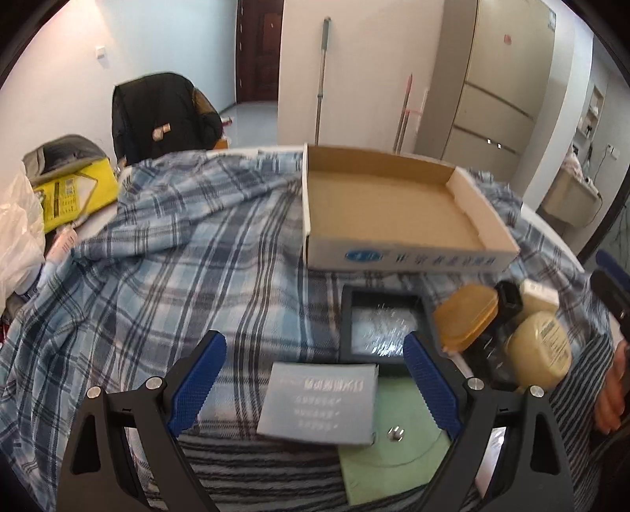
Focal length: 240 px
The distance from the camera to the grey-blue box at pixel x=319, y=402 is 117 millimeters.
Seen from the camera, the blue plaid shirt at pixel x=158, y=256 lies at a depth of 209 millimeters.
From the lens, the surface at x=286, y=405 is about 120 millimeters away.
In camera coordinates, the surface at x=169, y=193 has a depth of 259 millimeters.
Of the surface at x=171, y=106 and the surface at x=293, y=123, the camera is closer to the surface at x=171, y=106.
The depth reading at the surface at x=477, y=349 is 150 millimeters.
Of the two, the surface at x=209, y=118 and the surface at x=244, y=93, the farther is the surface at x=244, y=93.
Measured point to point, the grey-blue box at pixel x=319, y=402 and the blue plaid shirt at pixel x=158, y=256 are 205 millimeters apart.
